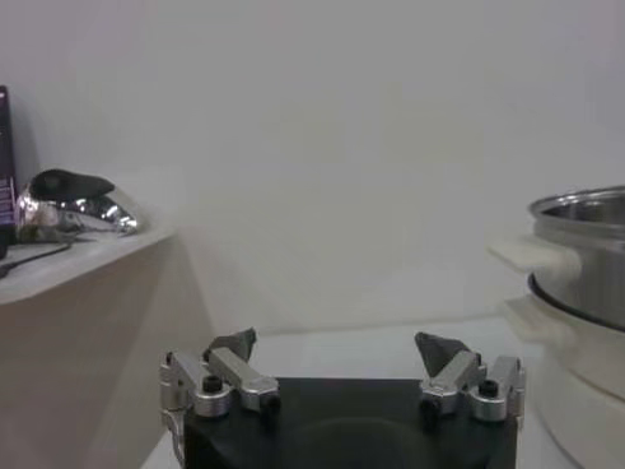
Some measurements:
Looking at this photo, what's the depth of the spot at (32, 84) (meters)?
0.725 m

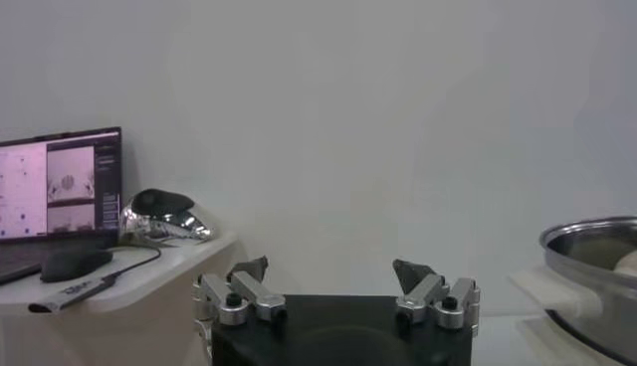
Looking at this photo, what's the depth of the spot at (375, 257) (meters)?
0.673 m

